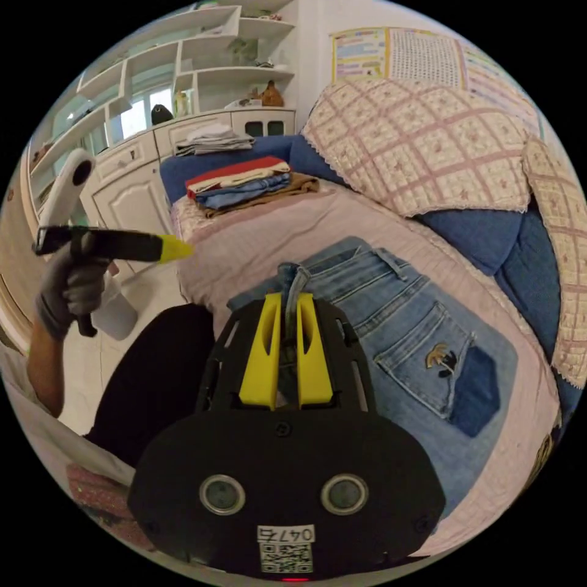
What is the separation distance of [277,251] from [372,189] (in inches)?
17.58

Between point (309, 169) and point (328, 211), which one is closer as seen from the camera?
point (328, 211)

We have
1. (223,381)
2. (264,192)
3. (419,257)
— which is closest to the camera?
(223,381)

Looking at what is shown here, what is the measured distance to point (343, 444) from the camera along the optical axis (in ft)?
0.131

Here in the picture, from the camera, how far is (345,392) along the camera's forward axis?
2.39 inches

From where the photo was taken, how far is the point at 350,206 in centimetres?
47.4

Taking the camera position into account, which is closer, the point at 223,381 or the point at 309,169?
the point at 223,381

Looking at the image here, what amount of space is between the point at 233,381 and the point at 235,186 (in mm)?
558

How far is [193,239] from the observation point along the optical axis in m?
0.369

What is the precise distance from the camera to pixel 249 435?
0.042 m

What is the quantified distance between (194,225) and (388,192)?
0.615 meters

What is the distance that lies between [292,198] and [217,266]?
34.3 centimetres

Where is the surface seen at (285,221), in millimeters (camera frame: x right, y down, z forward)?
(-26, -191, 401)

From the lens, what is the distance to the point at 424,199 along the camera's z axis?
37.1cm

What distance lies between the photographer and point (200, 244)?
354 mm

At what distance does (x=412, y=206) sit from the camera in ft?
1.344

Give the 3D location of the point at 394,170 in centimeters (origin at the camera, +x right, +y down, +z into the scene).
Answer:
(31.3, -40.9, 40.1)

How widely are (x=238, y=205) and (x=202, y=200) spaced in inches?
4.28

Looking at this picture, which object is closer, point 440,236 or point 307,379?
point 307,379

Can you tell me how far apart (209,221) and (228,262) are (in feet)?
0.696

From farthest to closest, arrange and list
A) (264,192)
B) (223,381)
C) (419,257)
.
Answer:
(264,192) → (419,257) → (223,381)

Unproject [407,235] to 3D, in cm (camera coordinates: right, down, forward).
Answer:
(30.5, -17.3, 39.1)

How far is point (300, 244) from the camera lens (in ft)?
1.132
